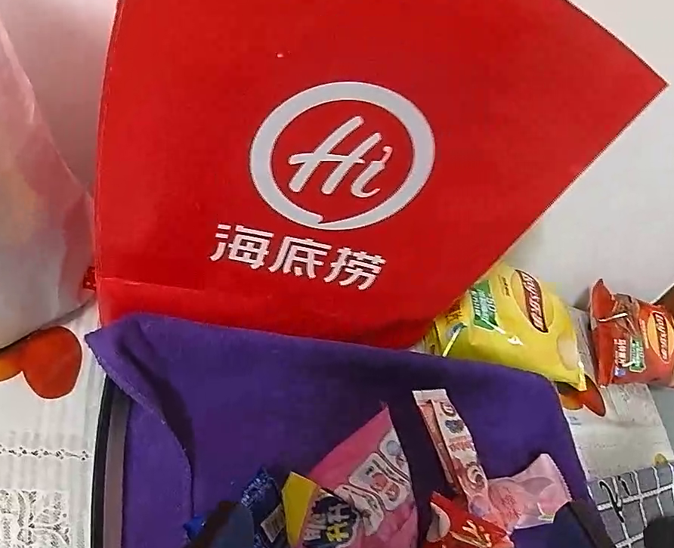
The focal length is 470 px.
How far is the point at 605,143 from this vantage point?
0.655 feet

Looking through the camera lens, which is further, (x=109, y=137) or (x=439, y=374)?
(x=439, y=374)

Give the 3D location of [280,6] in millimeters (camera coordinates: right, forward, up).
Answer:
(-24, 154, 102)

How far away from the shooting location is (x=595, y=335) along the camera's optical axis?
473mm

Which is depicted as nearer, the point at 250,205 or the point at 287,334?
the point at 250,205

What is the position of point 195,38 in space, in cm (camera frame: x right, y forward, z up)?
(-5.6, 15.8, 9.3)

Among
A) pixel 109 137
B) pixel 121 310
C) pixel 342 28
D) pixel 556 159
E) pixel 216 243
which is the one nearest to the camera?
pixel 342 28

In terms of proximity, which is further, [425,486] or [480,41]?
[425,486]

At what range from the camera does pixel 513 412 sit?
33.6cm

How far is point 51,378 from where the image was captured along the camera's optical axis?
0.244 m

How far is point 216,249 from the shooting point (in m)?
0.246

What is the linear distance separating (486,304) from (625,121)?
8.06 inches

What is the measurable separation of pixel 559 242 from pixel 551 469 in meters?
0.273

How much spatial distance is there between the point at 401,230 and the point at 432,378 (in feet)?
0.413

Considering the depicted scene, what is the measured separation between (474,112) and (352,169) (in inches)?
2.45

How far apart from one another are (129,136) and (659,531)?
10.56 inches

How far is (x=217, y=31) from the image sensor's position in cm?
15.7

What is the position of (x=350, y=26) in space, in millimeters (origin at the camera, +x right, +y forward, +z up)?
(2, 163, 97)

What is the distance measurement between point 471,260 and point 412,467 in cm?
13.7

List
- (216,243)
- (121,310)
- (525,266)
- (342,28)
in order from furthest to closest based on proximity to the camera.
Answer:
(525,266) > (121,310) > (216,243) > (342,28)

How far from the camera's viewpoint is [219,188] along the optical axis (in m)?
0.217

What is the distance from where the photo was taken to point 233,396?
0.901 ft

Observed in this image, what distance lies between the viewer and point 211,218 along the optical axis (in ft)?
0.756
